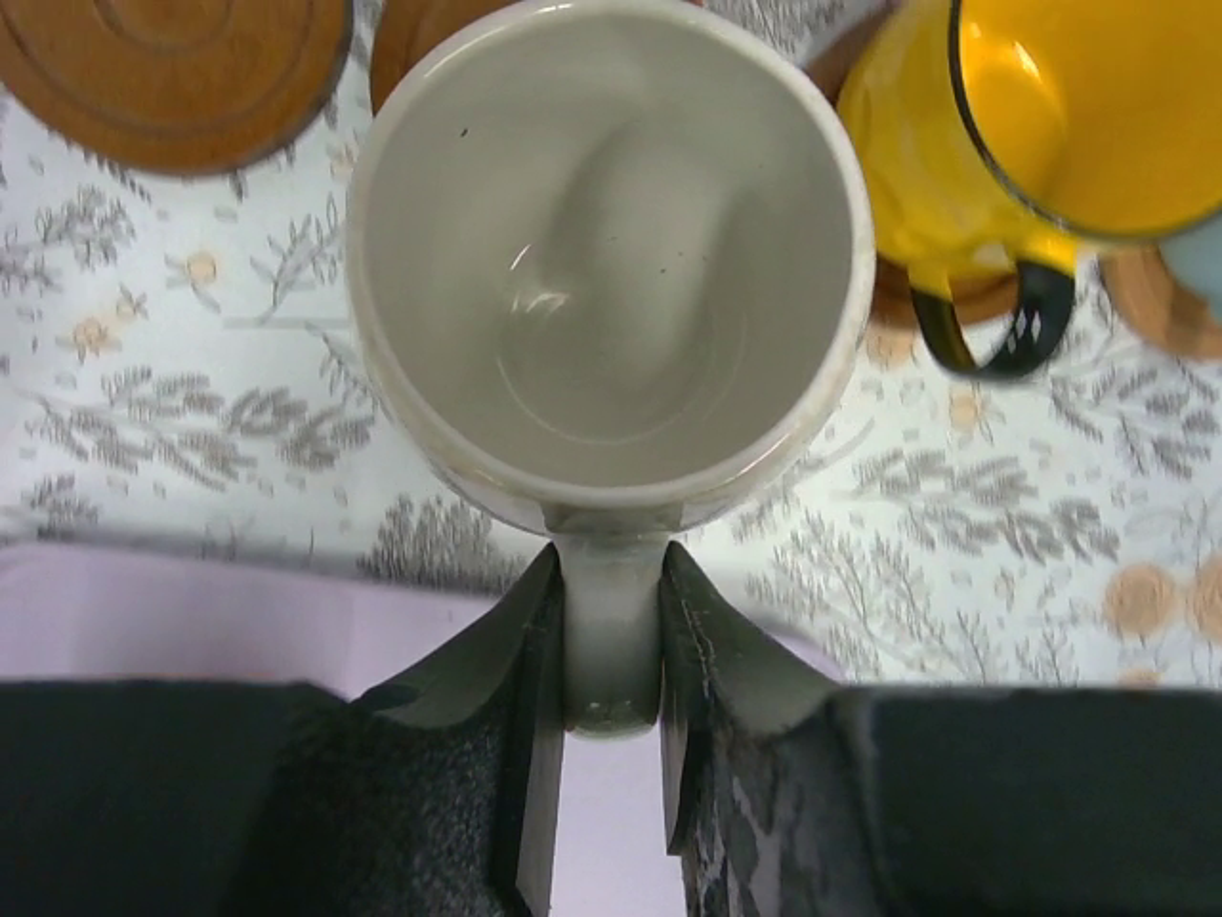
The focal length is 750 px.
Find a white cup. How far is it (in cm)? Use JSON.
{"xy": [613, 234], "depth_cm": 15.0}
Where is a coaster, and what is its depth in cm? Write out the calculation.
Location: (1165, 314)
Edges: (1134, 332), (1182, 288)
Apparent size = sqrt((1182 - 1134)^2 + (332 - 288)^2) = 65 px
Physical size: about 2.2 cm
Depth = focal length * physical size / apparent size = 750 * 2.2 / 65 = 25.4 cm
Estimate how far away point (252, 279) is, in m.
0.241
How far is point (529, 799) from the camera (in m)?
0.094
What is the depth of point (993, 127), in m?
0.246
